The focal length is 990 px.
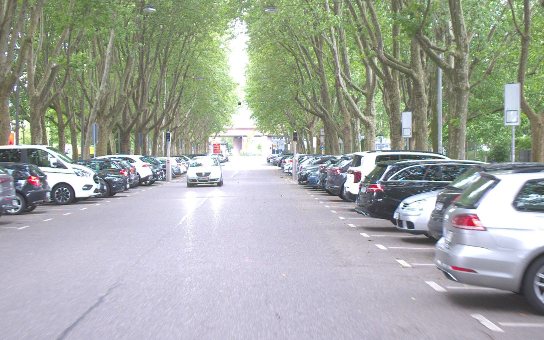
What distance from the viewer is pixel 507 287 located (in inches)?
372

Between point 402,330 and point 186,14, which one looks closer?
point 402,330

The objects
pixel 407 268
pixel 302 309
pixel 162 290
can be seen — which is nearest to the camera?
pixel 302 309

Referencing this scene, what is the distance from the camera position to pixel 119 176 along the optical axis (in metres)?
36.8

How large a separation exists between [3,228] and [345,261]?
9.51 metres

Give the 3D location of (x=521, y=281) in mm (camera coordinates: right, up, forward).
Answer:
(2376, -1053, 9428)

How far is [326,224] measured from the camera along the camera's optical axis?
71.0 ft

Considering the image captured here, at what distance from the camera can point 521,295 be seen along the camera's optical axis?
374 inches

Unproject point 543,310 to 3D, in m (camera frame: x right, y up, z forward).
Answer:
(2.59, -1.33, 9.42)

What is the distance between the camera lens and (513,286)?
9.42 m

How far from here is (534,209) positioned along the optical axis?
965 centimetres

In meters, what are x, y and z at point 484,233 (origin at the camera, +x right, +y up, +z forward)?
(2.06, -0.61, 9.57)

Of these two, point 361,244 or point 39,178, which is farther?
point 39,178

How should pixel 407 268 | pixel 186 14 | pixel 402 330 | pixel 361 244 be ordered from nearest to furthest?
pixel 402 330
pixel 407 268
pixel 361 244
pixel 186 14

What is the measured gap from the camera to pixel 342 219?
2338 cm

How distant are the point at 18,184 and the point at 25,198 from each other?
19.2 inches

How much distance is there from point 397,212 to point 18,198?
28.3 ft

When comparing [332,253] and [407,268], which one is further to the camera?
[332,253]

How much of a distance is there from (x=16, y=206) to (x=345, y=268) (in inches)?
437

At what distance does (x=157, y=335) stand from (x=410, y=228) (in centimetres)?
1001

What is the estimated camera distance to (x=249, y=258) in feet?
47.6

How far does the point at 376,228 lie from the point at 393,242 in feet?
9.88

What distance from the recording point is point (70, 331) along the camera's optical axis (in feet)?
28.0
